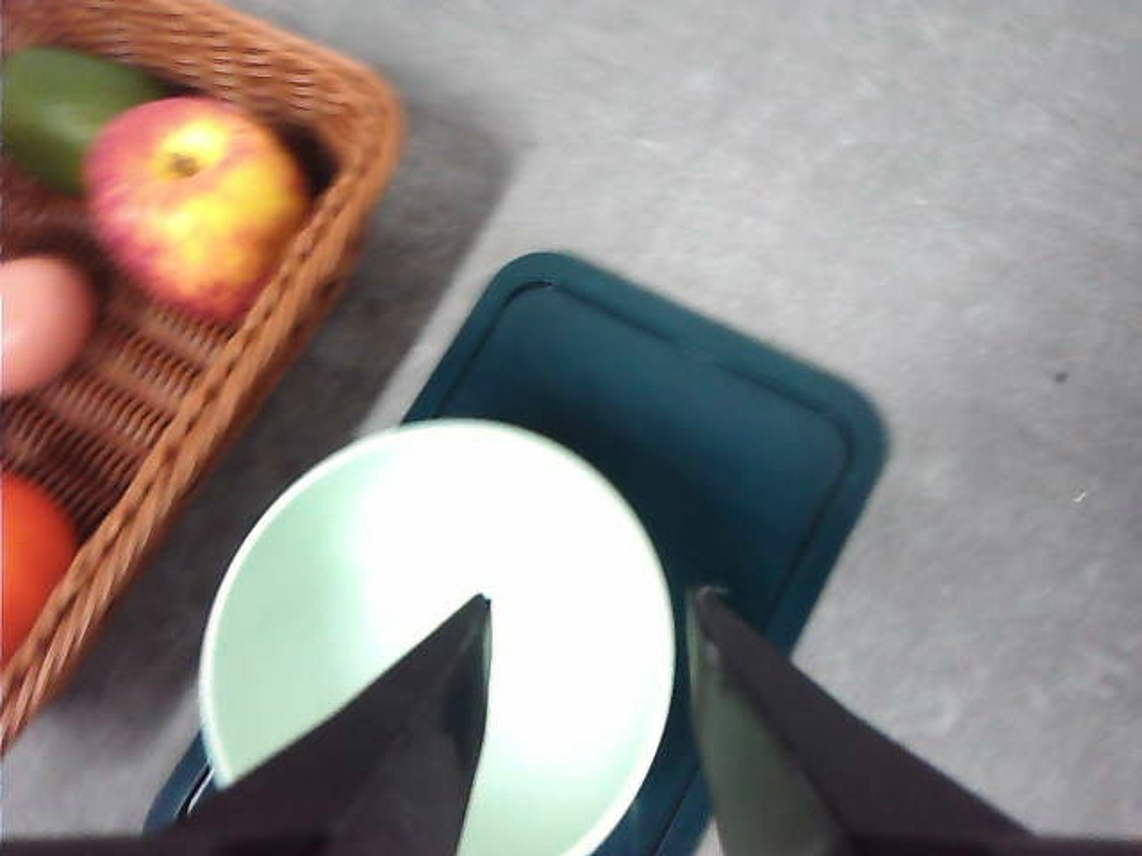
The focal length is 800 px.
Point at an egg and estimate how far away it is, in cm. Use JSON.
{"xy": [45, 293], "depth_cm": 29.8}
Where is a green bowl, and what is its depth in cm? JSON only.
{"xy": [430, 516], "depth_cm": 25.8}
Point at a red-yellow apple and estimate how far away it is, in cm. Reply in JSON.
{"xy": [197, 191], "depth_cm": 26.0}
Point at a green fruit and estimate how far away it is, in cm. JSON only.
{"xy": [61, 93], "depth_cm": 29.3}
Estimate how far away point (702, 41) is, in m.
0.344
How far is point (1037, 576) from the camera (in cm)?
26.8
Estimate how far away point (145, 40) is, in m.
0.306
